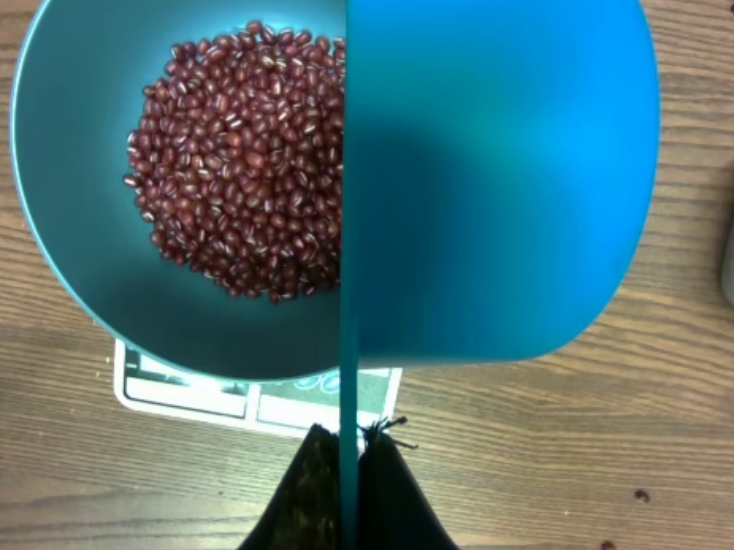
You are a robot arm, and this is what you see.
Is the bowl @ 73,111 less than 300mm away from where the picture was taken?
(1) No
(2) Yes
(2) Yes
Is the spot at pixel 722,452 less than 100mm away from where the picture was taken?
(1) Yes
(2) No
(2) No
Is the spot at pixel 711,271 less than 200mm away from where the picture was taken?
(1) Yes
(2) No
(2) No
